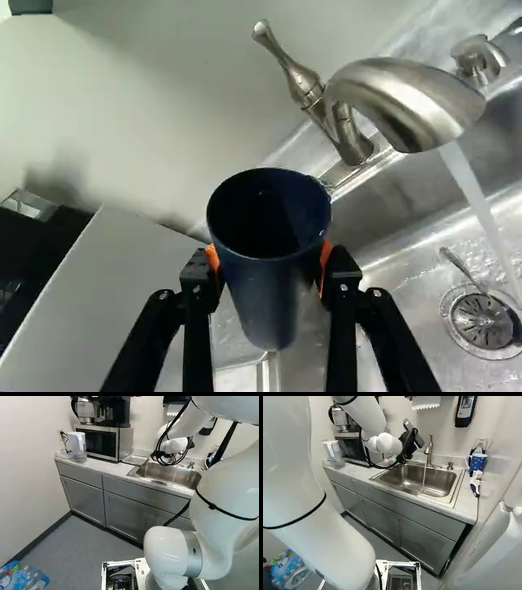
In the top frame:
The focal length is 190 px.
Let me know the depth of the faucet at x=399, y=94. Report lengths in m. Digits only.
0.122

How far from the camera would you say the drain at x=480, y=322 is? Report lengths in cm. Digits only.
31.3

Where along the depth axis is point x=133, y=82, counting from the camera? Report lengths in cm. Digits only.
35.7

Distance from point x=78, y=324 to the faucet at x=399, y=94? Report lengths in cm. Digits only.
52.3

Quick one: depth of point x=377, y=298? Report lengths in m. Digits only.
0.116

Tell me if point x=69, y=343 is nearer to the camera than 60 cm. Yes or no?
yes

